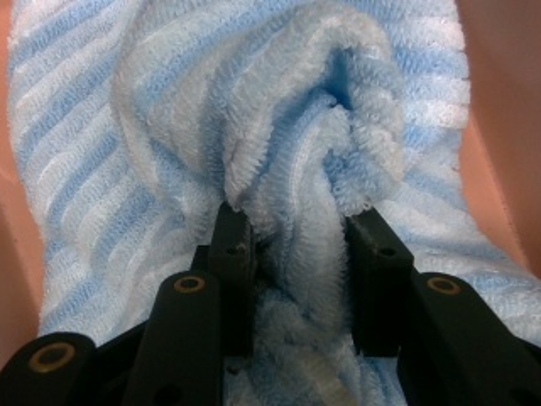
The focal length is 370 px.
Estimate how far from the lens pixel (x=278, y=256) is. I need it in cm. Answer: around 8.7 centimeters
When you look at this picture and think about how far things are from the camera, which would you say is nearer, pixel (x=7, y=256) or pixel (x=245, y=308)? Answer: pixel (x=245, y=308)
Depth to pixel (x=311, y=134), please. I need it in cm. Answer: around 8.2 centimeters
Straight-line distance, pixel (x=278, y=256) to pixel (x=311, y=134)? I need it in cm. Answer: around 2.9 centimeters
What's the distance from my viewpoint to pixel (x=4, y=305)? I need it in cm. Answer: around 12.1 centimeters
